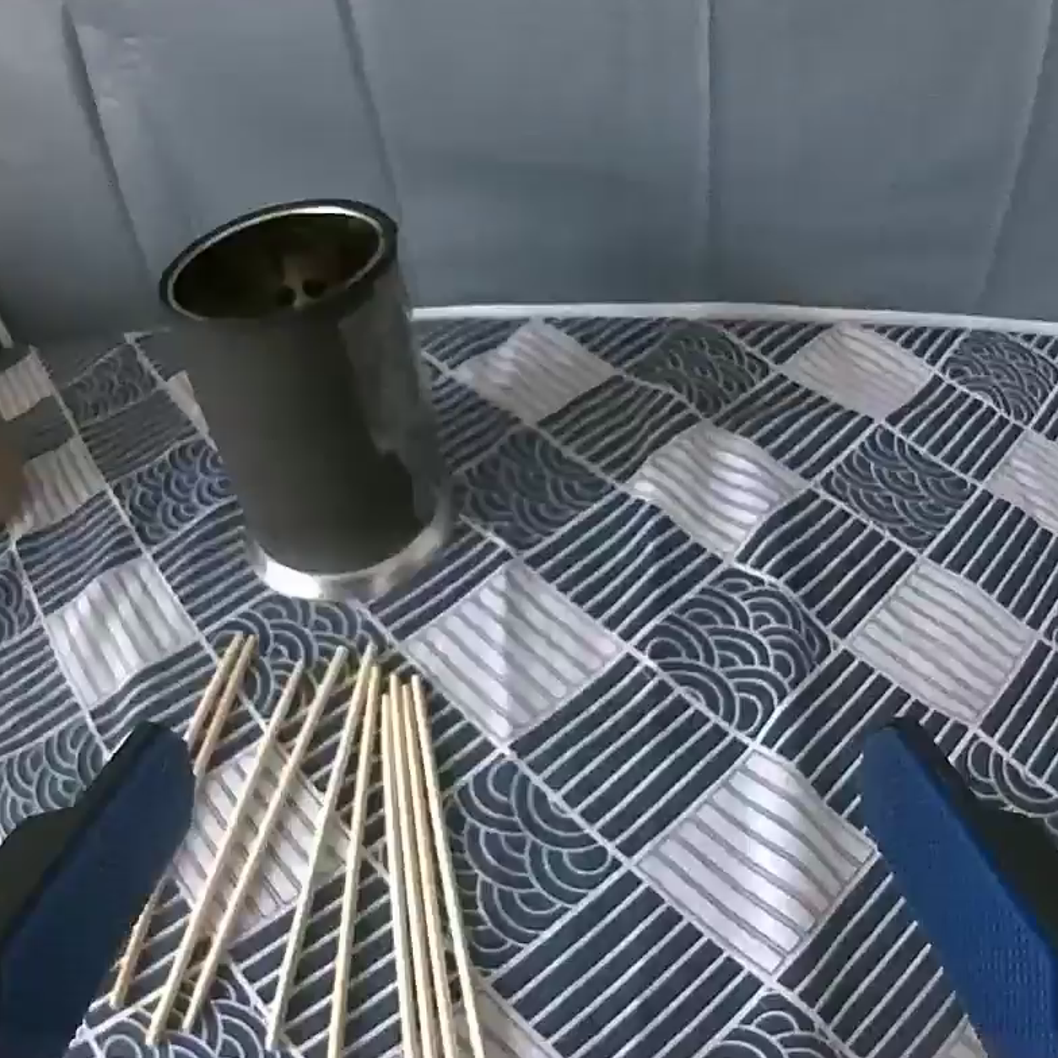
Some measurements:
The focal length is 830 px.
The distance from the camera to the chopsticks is 31 cm.
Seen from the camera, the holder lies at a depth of 33 cm.
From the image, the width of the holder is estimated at 10 cm.
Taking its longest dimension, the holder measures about 20 cm.
